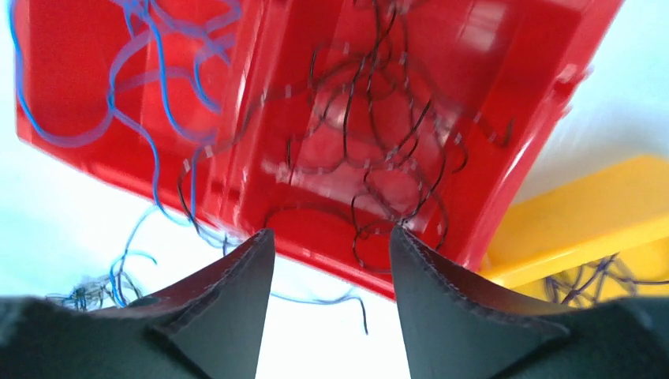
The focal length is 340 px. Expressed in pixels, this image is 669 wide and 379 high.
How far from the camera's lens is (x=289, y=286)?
26.7 cm

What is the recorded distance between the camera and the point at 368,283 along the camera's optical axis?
19.8 cm

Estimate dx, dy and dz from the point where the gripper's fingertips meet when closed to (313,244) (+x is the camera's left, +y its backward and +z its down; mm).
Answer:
(9, -52, 15)

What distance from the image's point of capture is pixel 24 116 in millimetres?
177

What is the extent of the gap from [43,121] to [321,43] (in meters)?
0.154

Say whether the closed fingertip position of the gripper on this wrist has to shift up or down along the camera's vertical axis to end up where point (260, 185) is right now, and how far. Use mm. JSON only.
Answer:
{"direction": "up", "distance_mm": 19}

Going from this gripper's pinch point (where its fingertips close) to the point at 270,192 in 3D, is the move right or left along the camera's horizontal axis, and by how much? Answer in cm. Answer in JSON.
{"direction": "left", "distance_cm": 3.3}

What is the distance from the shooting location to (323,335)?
276mm

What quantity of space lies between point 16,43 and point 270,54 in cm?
13.0

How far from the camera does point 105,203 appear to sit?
0.278 metres

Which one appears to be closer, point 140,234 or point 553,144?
point 553,144

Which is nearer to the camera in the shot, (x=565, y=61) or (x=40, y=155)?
(x=565, y=61)

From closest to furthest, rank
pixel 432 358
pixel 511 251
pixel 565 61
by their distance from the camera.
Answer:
pixel 432 358 → pixel 565 61 → pixel 511 251

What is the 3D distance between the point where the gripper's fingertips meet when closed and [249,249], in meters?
0.043

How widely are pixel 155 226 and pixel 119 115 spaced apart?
0.095 metres

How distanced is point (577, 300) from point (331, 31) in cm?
22.3

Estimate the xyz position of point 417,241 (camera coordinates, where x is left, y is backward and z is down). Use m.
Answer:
(-0.031, -0.121, 0.018)

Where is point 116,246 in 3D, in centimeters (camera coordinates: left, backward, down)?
(18.4, -29.1, 4.9)

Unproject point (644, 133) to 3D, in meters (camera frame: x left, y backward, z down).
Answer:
(-0.172, -0.184, -0.030)

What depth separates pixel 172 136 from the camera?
0.758 ft

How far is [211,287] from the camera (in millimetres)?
83

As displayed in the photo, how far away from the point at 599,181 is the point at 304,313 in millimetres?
215

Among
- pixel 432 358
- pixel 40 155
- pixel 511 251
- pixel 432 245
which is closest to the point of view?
pixel 432 358

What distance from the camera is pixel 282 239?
199 mm

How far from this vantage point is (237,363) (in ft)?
0.299

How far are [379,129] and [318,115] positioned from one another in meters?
0.039

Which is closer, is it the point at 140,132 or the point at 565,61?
the point at 565,61
